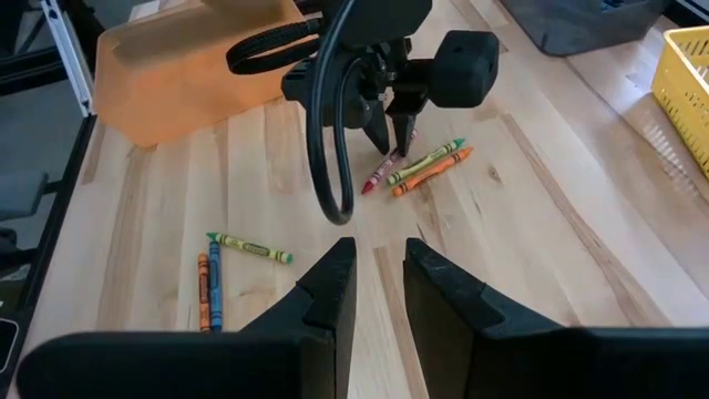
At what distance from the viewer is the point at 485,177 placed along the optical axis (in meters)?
0.336

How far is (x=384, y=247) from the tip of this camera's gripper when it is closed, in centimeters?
20.5

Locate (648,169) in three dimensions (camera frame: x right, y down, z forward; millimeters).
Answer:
(262, -25, 315)

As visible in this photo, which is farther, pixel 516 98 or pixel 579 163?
pixel 516 98

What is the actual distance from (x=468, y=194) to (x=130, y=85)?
0.467 metres

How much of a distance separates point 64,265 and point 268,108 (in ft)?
0.881

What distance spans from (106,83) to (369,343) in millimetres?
427

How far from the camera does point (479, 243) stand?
0.989 feet

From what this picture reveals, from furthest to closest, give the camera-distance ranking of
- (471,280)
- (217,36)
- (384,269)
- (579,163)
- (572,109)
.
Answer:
(217,36), (572,109), (579,163), (384,269), (471,280)

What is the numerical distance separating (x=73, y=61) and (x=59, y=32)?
3.8cm

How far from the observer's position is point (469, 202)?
0.325 m

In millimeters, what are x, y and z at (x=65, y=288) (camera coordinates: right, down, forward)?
(-272, 87, 340)

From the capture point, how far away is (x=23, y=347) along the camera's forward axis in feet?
1.022

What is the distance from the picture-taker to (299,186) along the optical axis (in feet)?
1.196

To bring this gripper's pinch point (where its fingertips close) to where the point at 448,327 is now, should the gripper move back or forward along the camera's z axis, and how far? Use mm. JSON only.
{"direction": "back", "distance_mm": 37}

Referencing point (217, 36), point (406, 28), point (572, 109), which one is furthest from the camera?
point (217, 36)

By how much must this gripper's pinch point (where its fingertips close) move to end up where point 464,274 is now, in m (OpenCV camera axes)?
(0.015, -0.001, -0.027)

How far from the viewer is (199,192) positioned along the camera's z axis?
0.381 meters

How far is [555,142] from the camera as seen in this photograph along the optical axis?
1.133 feet

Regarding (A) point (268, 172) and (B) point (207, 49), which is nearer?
(A) point (268, 172)

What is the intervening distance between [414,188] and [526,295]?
130 mm

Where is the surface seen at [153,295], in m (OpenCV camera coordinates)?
(-0.178, 0.088, 0.321)

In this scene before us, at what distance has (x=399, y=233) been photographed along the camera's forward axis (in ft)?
1.045

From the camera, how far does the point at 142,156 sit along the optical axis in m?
0.426

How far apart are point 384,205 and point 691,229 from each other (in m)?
0.243

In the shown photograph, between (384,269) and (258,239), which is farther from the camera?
(258,239)

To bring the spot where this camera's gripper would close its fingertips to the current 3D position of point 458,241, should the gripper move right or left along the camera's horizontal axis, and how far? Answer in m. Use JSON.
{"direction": "right", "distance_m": 0.079}
